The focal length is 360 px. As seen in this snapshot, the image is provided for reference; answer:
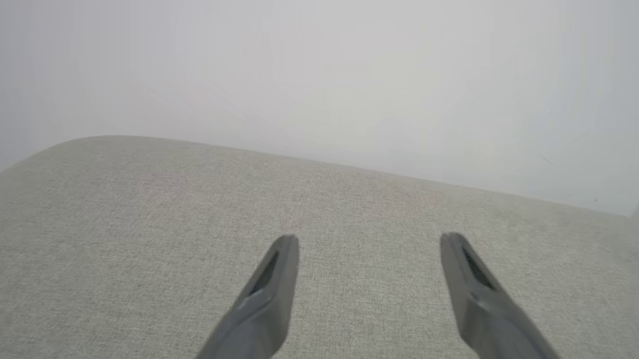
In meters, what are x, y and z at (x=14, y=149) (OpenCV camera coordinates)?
(-0.524, -0.051, 0.680)

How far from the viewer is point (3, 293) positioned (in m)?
0.259

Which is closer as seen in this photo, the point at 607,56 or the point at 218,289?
the point at 218,289

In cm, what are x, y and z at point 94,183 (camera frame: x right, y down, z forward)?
(-22.5, 0.5, 39.3)

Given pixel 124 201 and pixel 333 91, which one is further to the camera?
pixel 333 91

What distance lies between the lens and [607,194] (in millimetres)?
675

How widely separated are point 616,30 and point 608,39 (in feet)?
0.061

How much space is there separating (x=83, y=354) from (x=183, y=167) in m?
0.245

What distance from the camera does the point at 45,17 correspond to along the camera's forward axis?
583mm

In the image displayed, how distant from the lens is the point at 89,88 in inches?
24.73

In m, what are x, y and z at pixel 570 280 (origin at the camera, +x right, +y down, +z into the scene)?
(0.239, 0.097, 0.309)

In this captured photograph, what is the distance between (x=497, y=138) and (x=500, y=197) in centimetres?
21.1

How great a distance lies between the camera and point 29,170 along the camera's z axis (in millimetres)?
414

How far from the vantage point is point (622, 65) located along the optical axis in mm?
561

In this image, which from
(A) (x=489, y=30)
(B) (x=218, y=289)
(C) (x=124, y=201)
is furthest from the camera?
(A) (x=489, y=30)

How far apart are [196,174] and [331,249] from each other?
19.3 centimetres

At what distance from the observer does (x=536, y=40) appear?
0.556 meters

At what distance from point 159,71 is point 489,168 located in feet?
1.980

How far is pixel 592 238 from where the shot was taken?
1.263ft

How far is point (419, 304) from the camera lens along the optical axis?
269 mm

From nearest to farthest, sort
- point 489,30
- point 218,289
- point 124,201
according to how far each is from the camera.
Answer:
point 218,289, point 124,201, point 489,30

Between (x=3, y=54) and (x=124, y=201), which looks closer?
(x=124, y=201)

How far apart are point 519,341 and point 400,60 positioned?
0.575 m
